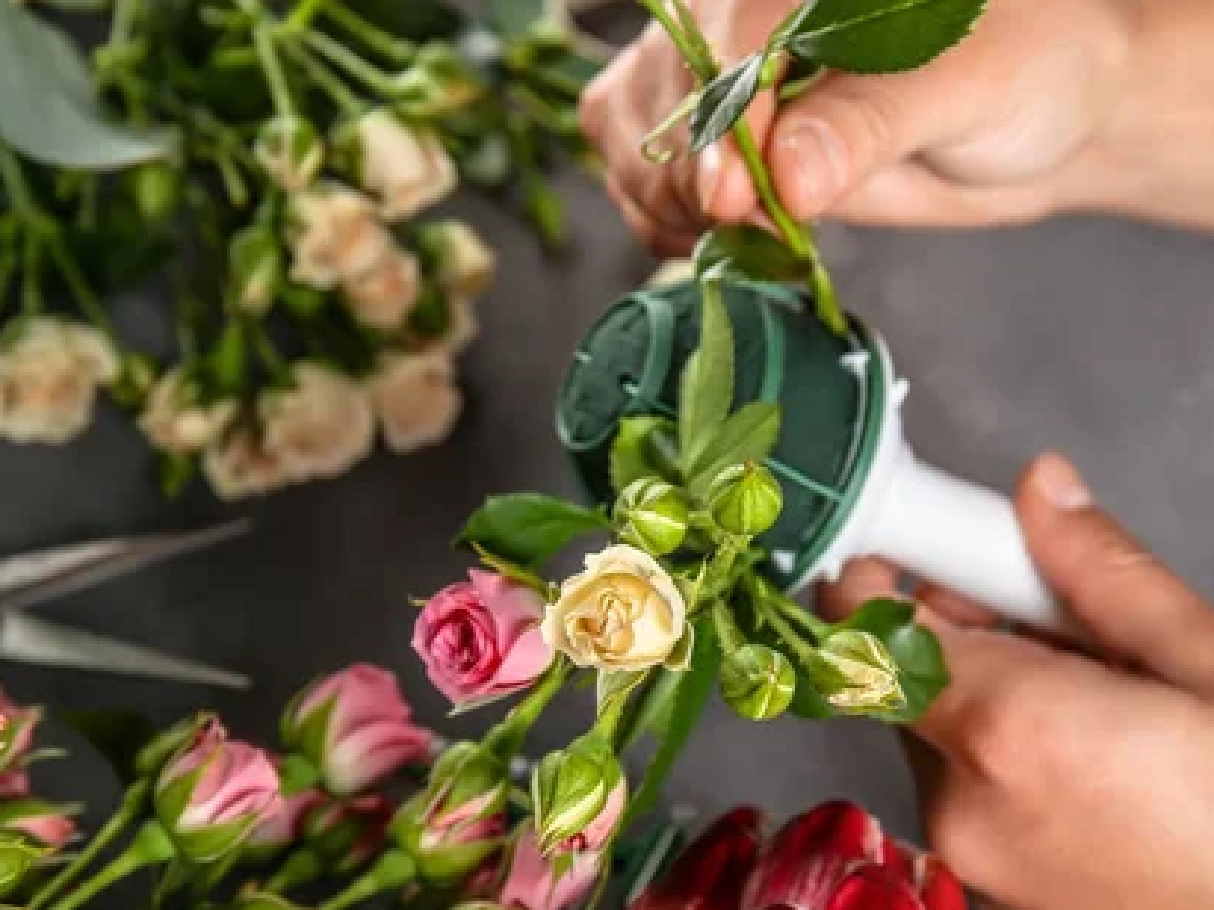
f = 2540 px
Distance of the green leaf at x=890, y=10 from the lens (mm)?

455 mm

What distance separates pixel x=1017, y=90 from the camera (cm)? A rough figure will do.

61 cm

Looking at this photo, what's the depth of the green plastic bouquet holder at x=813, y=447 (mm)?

533 mm

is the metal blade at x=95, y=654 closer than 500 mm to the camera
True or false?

false

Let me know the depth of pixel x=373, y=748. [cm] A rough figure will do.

53 cm

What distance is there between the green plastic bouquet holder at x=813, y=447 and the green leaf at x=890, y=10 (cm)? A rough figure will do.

11 cm

